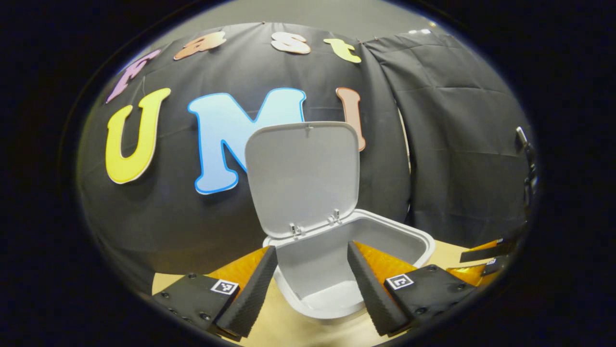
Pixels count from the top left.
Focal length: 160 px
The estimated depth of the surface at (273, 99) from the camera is 42.5 centimetres.
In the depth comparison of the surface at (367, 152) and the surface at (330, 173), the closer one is the surface at (330, 173).
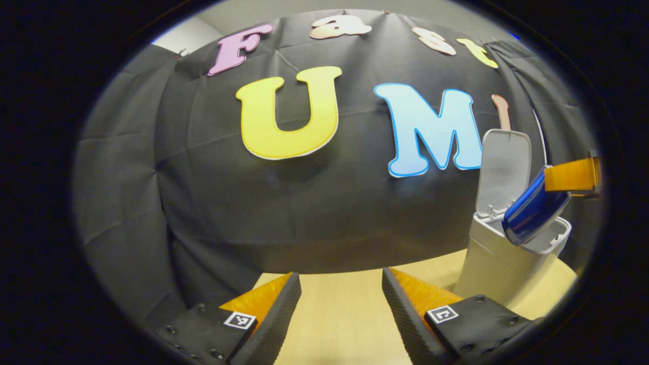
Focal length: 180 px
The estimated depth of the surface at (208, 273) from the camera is 57.0 centimetres.
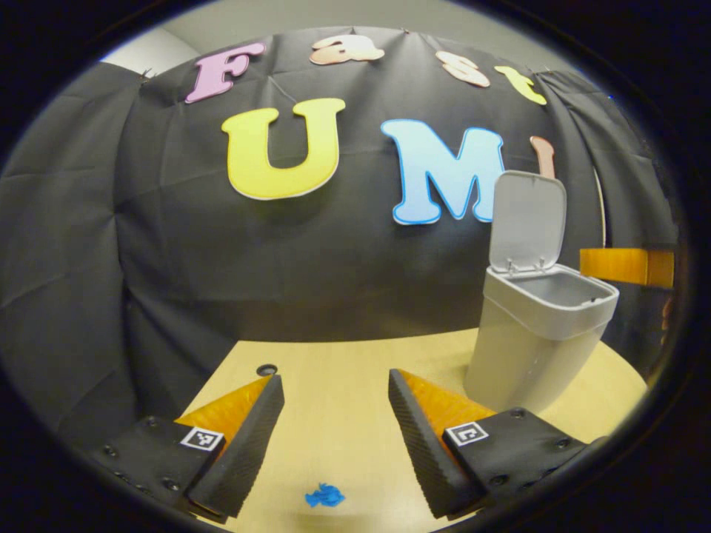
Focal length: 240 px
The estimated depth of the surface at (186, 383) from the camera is 64.3 centimetres.
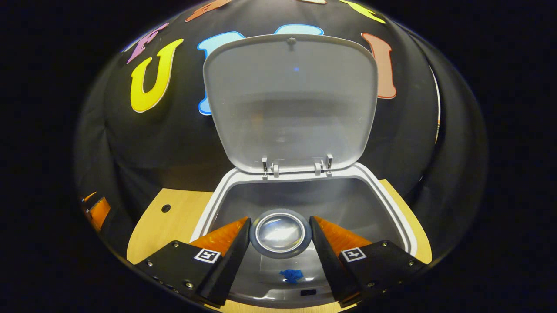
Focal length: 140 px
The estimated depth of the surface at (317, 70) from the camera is 10.6 centimetres.
